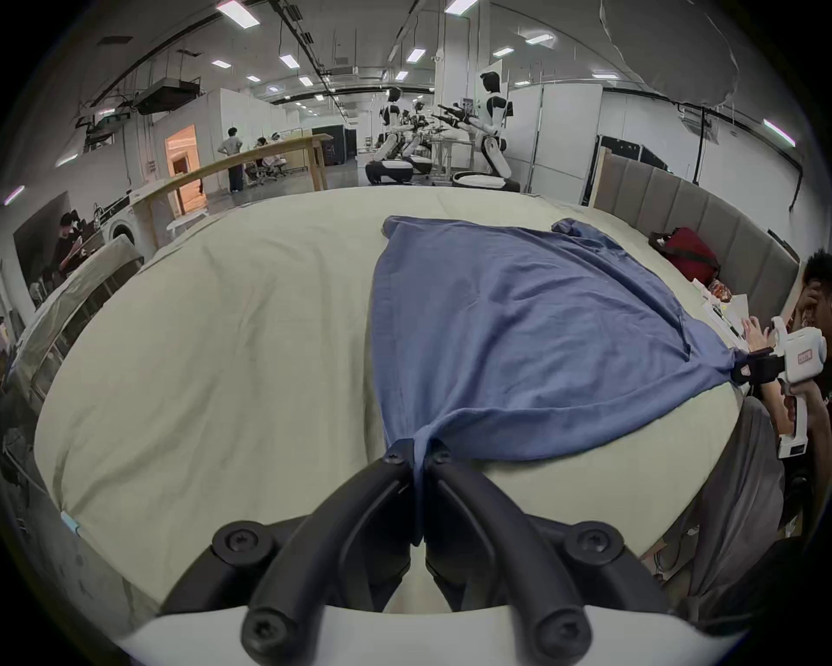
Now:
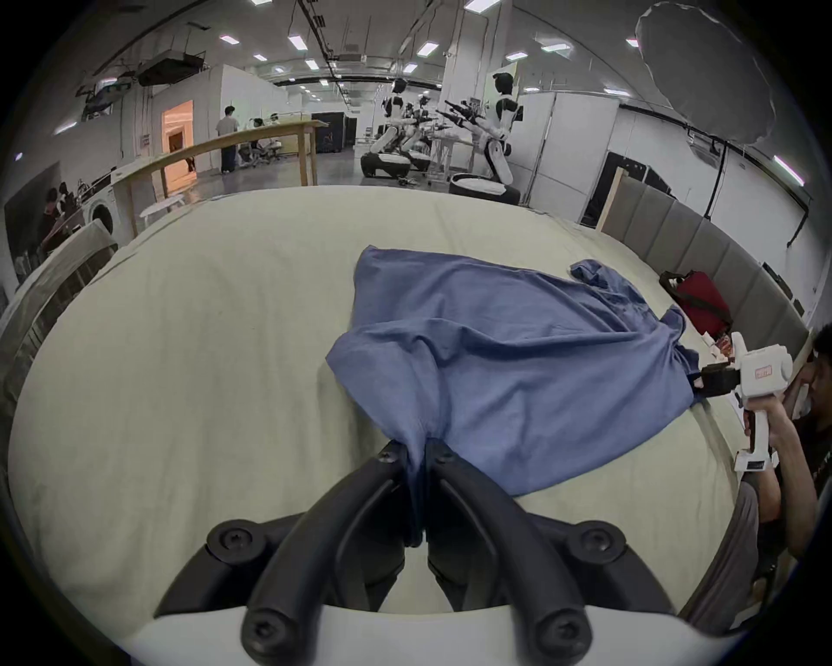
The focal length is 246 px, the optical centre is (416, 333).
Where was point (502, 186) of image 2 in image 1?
[502, 180]
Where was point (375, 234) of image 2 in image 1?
[391, 214]
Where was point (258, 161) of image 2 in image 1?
[265, 179]
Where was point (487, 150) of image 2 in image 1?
[484, 147]
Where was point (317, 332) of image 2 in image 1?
[360, 262]
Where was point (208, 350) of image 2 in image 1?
[280, 278]
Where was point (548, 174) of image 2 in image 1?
[545, 164]
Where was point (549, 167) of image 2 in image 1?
[545, 157]
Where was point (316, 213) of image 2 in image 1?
[341, 206]
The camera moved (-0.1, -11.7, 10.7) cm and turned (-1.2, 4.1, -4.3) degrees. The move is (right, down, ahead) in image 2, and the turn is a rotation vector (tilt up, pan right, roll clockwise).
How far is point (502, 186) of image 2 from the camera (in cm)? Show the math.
Match in image 1: (502, 180)
Lens distortion: too large to triangulate
Depth by eye ≈ 206.7 cm
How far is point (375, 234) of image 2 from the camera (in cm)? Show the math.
Match in image 1: (391, 214)
Lens distortion: too large to triangulate
Depth by eye ≈ 41.9 cm
